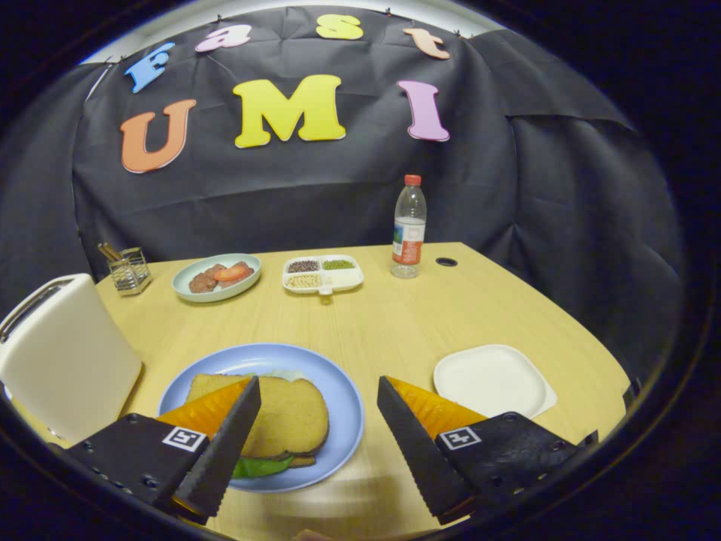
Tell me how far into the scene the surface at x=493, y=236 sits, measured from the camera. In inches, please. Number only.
35.1

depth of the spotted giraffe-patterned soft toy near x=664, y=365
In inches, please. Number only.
Not found.

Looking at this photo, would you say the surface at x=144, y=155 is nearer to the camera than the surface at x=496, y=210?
Yes.

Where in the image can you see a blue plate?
x=344, y=391

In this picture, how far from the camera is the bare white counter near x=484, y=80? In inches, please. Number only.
Can't see any bare white counter.

